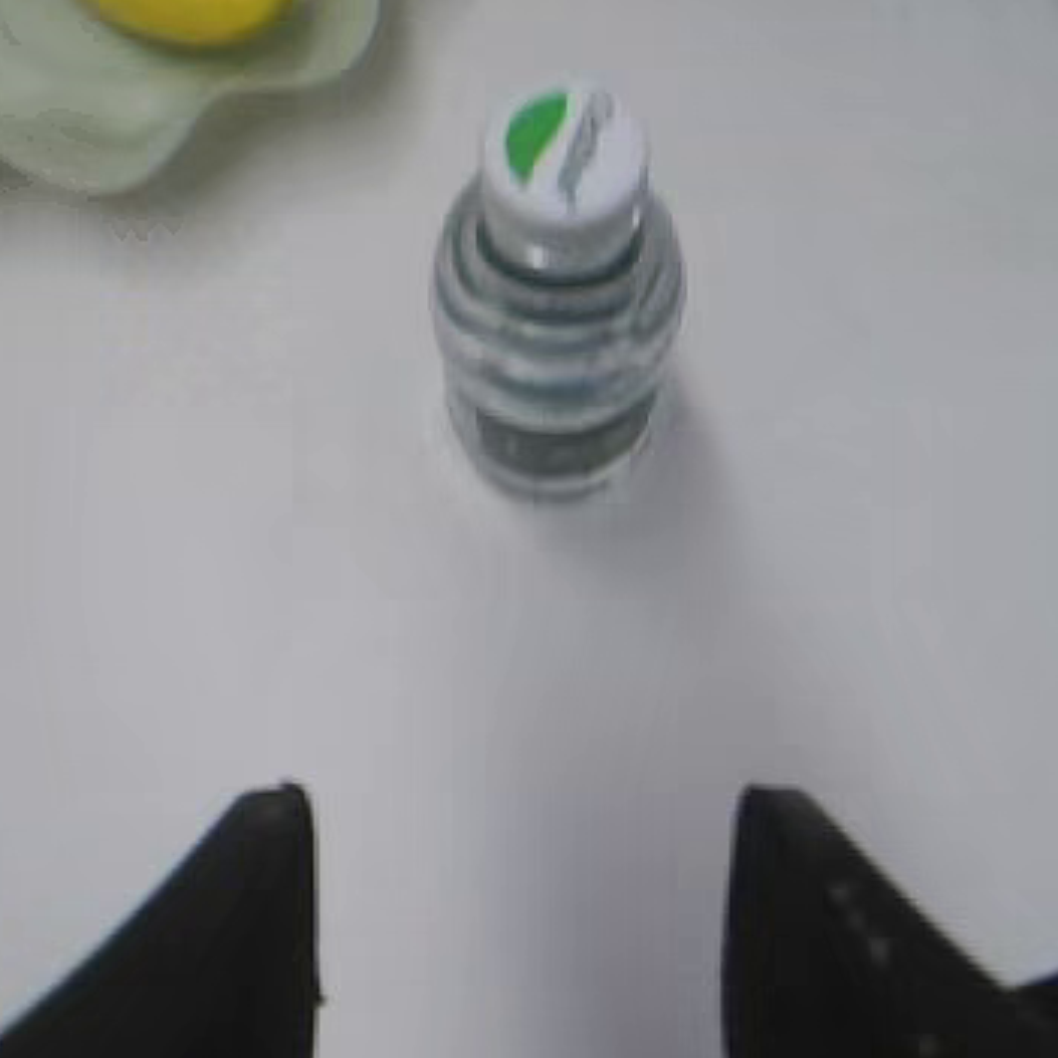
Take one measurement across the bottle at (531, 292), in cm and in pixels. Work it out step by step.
Real size ≈ 5.4 cm
Edges: (435, 292), (682, 292)
Apparent size = 682 − 435 = 247 px
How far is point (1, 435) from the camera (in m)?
0.44
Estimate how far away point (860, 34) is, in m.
0.46
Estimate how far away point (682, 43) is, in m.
0.47
